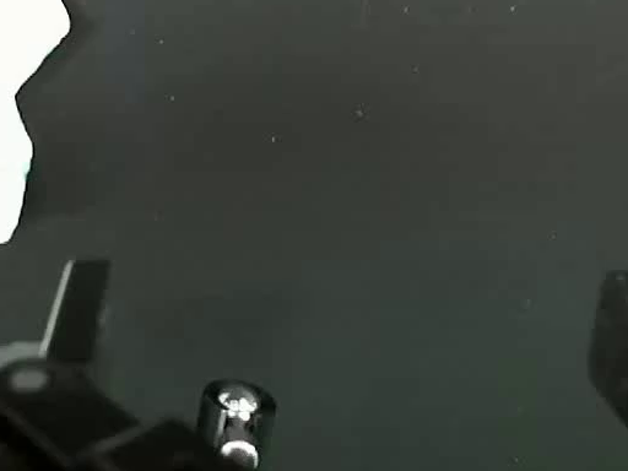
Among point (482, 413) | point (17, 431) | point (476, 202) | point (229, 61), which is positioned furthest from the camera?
point (482, 413)

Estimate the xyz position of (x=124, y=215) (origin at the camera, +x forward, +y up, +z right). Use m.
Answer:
(0.483, 0.011, -0.104)

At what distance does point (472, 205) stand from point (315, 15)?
14.3 centimetres

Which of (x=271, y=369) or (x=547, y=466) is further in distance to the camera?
(x=547, y=466)

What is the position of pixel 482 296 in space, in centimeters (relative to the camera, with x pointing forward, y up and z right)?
(54.2, -3.5, 9.6)

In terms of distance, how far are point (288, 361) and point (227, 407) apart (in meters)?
0.188

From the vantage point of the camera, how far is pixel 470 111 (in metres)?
0.466

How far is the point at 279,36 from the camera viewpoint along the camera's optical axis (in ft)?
1.413

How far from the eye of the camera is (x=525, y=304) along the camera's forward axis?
0.549 meters

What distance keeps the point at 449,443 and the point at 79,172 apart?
313 millimetres

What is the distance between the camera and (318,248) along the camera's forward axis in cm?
51.0

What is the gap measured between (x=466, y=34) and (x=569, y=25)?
48 millimetres

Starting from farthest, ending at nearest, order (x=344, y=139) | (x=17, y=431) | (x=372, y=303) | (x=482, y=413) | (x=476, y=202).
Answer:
(x=482, y=413), (x=372, y=303), (x=476, y=202), (x=344, y=139), (x=17, y=431)

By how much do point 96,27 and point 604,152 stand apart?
267 millimetres

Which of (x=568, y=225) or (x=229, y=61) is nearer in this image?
(x=229, y=61)

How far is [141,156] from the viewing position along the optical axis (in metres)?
0.462

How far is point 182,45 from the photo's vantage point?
42.8cm

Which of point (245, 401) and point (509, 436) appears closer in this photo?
point (245, 401)

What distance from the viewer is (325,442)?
61.0cm

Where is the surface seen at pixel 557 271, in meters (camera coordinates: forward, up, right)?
(0.535, -0.020, 0.135)

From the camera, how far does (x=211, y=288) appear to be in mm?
521

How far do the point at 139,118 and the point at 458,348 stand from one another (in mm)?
246

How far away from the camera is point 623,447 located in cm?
63.7
